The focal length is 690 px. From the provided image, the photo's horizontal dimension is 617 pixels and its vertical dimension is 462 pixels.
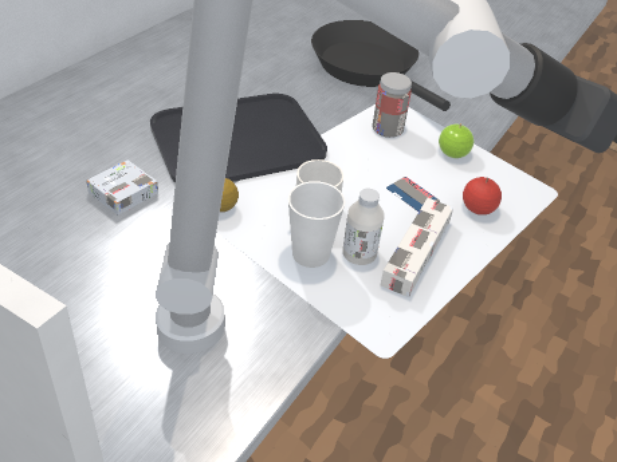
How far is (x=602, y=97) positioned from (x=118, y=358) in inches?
26.68

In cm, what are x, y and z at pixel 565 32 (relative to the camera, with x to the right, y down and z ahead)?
(67.5, -52.3, 172.7)

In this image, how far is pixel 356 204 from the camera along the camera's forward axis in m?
1.032

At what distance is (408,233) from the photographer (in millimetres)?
1089

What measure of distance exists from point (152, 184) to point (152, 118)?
0.202 m

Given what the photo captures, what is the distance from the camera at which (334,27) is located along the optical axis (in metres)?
1.562

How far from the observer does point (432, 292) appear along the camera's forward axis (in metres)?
1.052

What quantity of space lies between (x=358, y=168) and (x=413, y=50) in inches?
16.33

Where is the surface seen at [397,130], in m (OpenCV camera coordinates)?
(0.172, -0.195, 1.316)

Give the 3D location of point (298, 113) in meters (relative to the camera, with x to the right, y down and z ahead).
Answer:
(-0.020, -0.234, 1.362)

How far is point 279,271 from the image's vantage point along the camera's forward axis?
41.93 inches

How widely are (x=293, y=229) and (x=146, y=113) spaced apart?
46.5 centimetres

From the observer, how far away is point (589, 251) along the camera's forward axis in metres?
2.452

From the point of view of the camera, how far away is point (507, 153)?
2848 millimetres

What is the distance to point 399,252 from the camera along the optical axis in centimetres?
105.8

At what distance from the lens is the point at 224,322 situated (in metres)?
0.970

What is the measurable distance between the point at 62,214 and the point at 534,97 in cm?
77.9

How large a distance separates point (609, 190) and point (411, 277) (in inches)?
79.69
